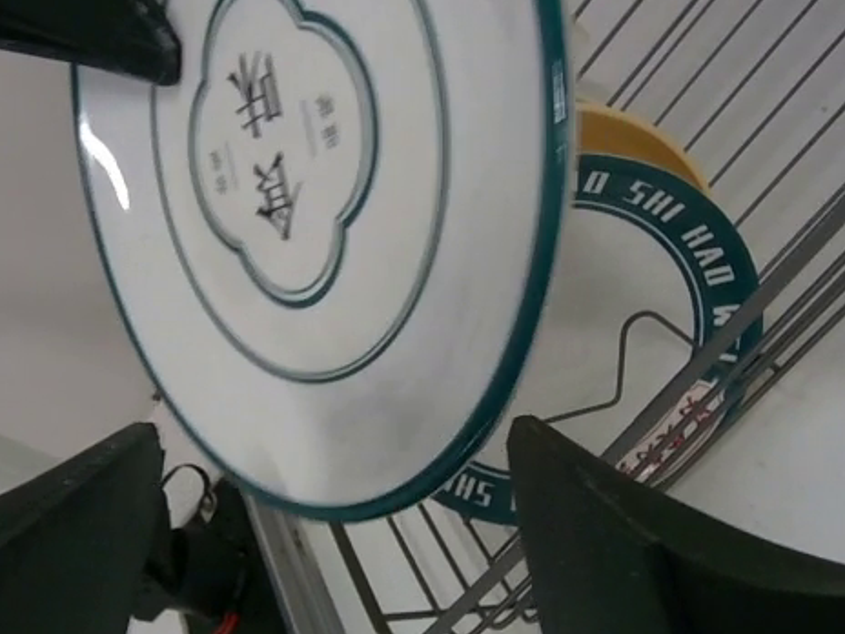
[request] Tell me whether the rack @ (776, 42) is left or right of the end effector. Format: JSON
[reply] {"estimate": "right"}
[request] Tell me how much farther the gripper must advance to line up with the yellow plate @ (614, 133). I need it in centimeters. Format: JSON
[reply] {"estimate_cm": 16.4}
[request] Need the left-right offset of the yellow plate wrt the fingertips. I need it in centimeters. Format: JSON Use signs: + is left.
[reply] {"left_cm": -10.7}
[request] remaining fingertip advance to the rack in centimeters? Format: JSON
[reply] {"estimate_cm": 30.0}
